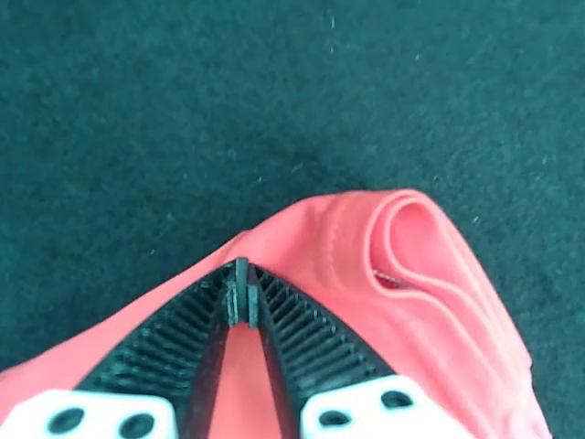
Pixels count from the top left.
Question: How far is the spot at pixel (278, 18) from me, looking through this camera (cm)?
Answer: Around 13.6 cm.

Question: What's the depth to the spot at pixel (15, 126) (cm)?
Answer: Roughly 14.5 cm from the viewpoint.

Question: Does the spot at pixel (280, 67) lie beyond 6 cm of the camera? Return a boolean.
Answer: true

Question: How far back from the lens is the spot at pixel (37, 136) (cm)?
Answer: Around 14.6 cm.

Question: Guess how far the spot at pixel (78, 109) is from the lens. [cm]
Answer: Maybe 14.4 cm.

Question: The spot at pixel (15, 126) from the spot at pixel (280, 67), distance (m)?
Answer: Straight line: 0.094 m.

